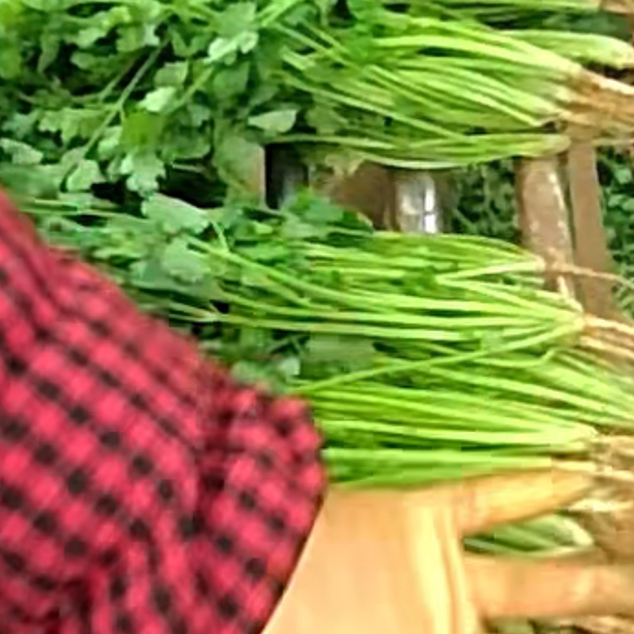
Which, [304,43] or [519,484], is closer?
[519,484]

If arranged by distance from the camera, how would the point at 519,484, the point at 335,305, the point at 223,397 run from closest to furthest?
the point at 223,397
the point at 519,484
the point at 335,305

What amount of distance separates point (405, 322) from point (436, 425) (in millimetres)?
42

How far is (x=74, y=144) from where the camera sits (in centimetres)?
47.2

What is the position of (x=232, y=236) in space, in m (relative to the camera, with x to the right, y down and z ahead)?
(-0.033, -0.032, 0.439)

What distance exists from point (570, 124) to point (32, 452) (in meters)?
0.31

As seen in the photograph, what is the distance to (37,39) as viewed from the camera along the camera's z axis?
462mm

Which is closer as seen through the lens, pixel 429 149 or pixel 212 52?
pixel 212 52

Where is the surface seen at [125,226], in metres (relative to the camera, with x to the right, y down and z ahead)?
(-0.074, -0.035, 0.441)

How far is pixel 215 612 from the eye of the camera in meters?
0.31

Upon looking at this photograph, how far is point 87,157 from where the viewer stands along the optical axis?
47.3 cm

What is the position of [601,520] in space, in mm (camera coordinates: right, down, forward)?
(105, 75, 415)

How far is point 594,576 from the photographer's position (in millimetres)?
389

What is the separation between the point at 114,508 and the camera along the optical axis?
29.8cm

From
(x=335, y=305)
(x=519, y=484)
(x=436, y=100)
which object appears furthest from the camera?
(x=436, y=100)

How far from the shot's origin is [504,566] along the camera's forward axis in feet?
1.25

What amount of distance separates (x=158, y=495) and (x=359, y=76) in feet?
0.81

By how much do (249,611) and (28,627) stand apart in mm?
59

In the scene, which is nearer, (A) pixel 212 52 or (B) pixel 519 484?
(B) pixel 519 484

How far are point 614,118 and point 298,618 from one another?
0.29 m

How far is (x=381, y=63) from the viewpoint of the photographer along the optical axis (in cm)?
48.4

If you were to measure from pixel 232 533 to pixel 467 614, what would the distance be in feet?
0.34

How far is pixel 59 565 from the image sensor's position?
29.8 cm
